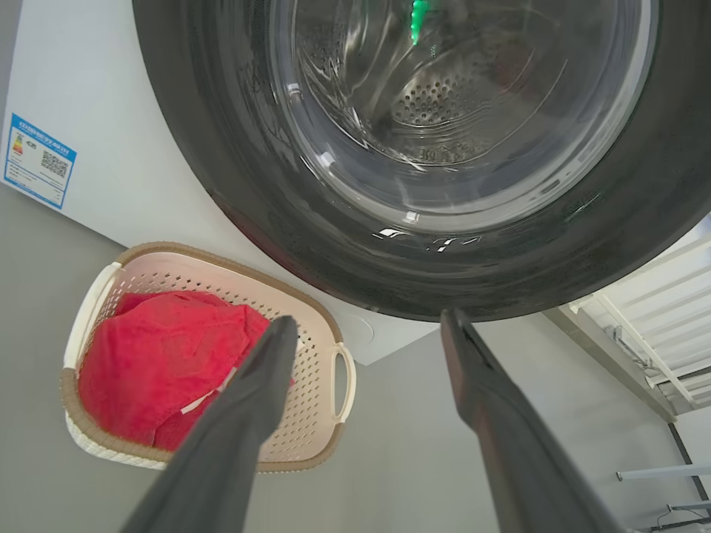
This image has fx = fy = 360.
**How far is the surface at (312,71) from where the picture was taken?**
Maybe 0.312m.

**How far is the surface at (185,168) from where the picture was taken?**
Maybe 0.376m.

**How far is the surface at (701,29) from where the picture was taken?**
Maybe 0.229m.

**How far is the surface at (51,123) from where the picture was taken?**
Maybe 0.349m.

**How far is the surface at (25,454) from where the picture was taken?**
Maybe 0.325m.

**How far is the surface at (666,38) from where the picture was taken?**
Maybe 0.244m.

